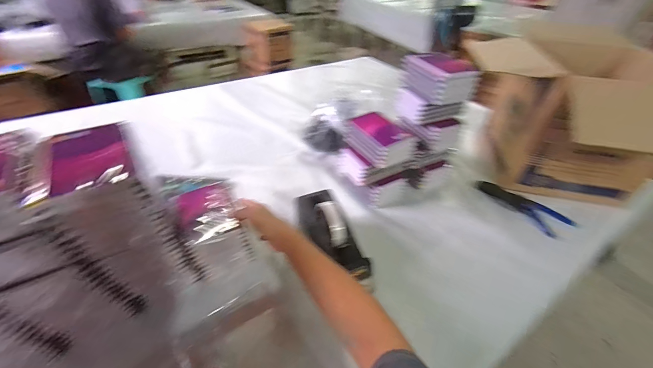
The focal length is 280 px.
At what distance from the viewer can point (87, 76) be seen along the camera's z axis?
1624 millimetres

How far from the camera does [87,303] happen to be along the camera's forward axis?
15.21 inches

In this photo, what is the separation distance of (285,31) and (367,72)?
77.9 centimetres

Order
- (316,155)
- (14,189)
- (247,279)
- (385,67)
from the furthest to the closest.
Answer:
(385,67) > (316,155) > (247,279) > (14,189)

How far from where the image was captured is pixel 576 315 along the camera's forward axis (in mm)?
1429

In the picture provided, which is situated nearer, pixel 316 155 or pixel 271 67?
pixel 316 155

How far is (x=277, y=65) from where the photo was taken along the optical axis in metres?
2.171

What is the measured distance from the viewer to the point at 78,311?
1.263 feet

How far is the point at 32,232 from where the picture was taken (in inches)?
11.77

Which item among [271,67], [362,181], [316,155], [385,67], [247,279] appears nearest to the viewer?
[247,279]

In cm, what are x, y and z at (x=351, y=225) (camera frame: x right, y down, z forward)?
(5.3, 8.6, 59.0)

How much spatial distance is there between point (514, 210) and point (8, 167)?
2.853 ft

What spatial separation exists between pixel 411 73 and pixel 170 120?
90.3 centimetres

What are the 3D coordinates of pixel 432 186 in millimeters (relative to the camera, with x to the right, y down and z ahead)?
(261, 6, 698)

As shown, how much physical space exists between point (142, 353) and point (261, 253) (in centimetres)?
22.5

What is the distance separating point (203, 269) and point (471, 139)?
0.814m

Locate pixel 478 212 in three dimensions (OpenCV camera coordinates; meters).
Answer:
(0.366, 0.068, 0.682)

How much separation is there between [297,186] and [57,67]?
1.742m

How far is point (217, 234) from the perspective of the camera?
46.9cm

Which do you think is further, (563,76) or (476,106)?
(476,106)

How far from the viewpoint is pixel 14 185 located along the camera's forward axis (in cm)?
28.2

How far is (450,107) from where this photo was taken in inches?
24.21

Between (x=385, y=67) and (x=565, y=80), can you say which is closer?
(x=565, y=80)
